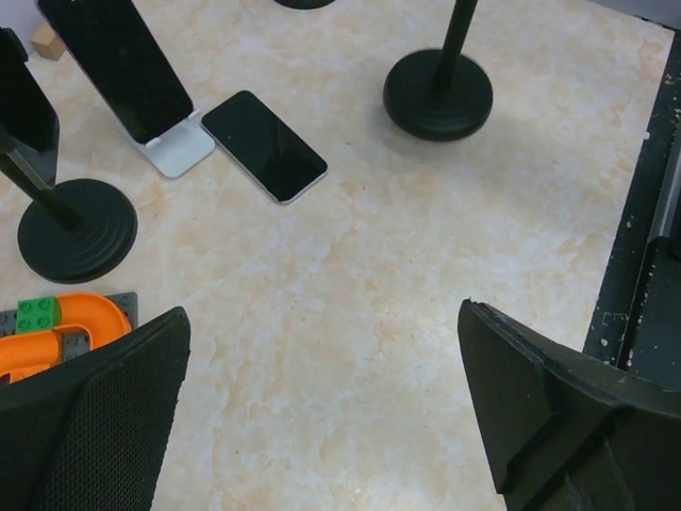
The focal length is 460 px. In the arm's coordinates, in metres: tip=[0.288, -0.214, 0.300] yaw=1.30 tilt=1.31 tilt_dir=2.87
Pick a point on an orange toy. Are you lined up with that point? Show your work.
Orange toy: at (16, 356)
Spot straight below the gripper: (331, 415)
Gap right in the image ≈ -0.267 m
Gap up in the image ≈ 0.043 m
Image right, in the arm's axes = (cos(yaw), sin(yaw)) = (cos(1.30), sin(1.30)) = (0.267, 0.964)
Image up, in the arm's axes = (-sin(yaw), cos(yaw)) = (-0.964, 0.267)
Move = gap right × image right + gap up × image up = -0.267 × (0.267, 0.964) + 0.043 × (-0.964, 0.267) = (-0.113, -0.246) m
Target = tip + move = (0.288, -0.214) + (-0.113, -0.246) = (0.175, -0.460) m
Distance to move = √((-0.113)² + (-0.246)²) = 0.271 m
Lined up (within 0.02 m)? 0.271 ≥ 0.02, so no
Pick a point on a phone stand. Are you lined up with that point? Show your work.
Phone stand: at (436, 95)
Spot straight below the gripper: (331, 415)
Gap right in the image ≈ 0.111 m
Gap up in the image ≈ 0.313 m
Image right, in the arm's axes = (cos(yaw), sin(yaw)) = (cos(1.30), sin(1.30)) = (0.267, 0.964)
Image up, in the arm's axes = (-sin(yaw), cos(yaw)) = (-0.964, 0.267)
Move = gap right × image right + gap up × image up = 0.111 × (0.267, 0.964) + 0.313 × (-0.964, 0.267) = (-0.272, 0.191) m
Target = tip + move = (0.288, -0.214) + (-0.272, 0.191) = (0.016, -0.023) m
Distance to move = √((-0.272)² + 0.191²) = 0.332 m
Lined up (within 0.02 m)? 0.332 ≥ 0.02, so no
